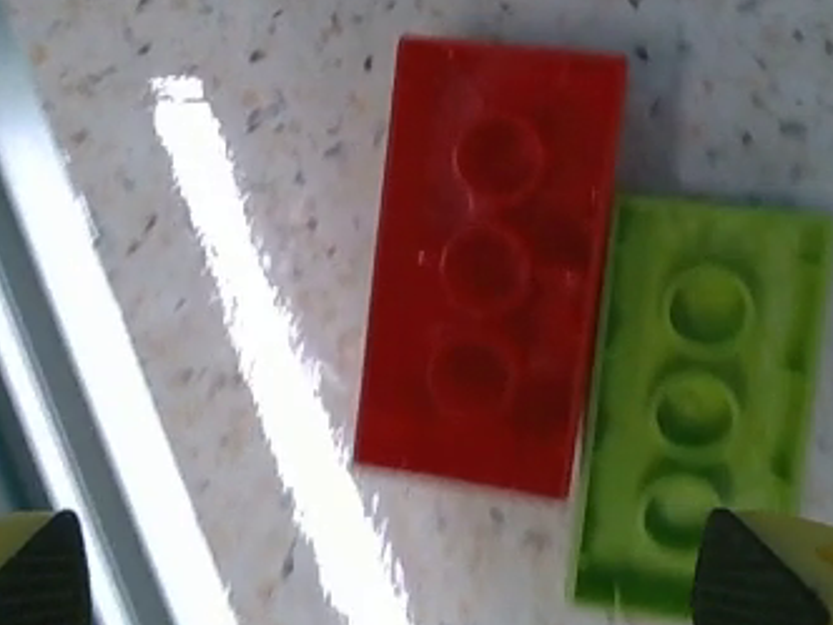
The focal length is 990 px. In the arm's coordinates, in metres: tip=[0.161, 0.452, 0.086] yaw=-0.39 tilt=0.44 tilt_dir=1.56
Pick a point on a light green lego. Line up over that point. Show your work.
Light green lego: at (706, 400)
Going straight down, the gripper lands at: (450, 418)
Gap right in the image ~ 0.037 m
Gap up in the image ~ 0.001 m
Image right, in the arm's axes = (cos(yaw), sin(yaw)) = (cos(-0.39), sin(-0.39)) = (0.925, -0.380)
Image up, in the arm's axes = (-sin(yaw), cos(yaw)) = (0.380, 0.925)
Move = gap right * image right + gap up * image up = 0.037 * (0.925, -0.380) + 0.001 * (0.380, 0.925) = (0.035, -0.013) m
Goal = tip + move = (0.161, 0.452) + (0.035, -0.013) = (0.196, 0.439) m
Length of the move = sqrt(0.035**2 + (-0.013)**2) = 0.037 m
Lined up to begin with (within 0.02 m)? 0.037 >= 0.02, so no
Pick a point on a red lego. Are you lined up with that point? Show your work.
Red lego: at (490, 262)
Going straight down, the gripper lands at: (450, 418)
Gap right in the image ~ 0.006 m
Gap up in the image ~ 0.023 m
Image right, in the arm's axes = (cos(yaw), sin(yaw)) = (cos(-0.39), sin(-0.39)) = (0.925, -0.380)
Image up, in the arm's axes = (-sin(yaw), cos(yaw)) = (0.380, 0.925)
Move = gap right * image right + gap up * image up = 0.006 * (0.925, -0.380) + 0.023 * (0.380, 0.925) = (0.014, 0.019) m
Goal = tip + move = (0.161, 0.452) + (0.014, 0.019) = (0.175, 0.471) m
Length of the move = sqrt(0.014**2 + 0.019**2) = 0.024 m
Lined up (within 0.02 m)? 0.024 >= 0.02, so no
